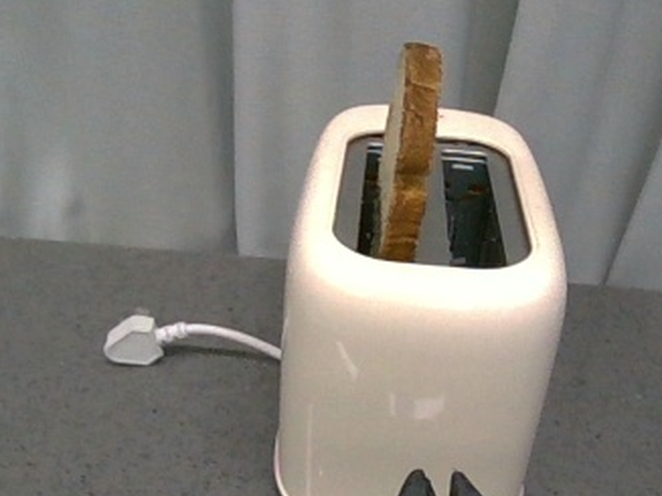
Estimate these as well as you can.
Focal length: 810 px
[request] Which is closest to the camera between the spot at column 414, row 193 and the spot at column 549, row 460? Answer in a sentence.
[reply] I'd say the spot at column 414, row 193.
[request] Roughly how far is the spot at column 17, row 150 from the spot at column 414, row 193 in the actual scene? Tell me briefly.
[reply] Straight line: 44.5 cm.
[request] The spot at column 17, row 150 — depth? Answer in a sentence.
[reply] It's 67.6 cm away.
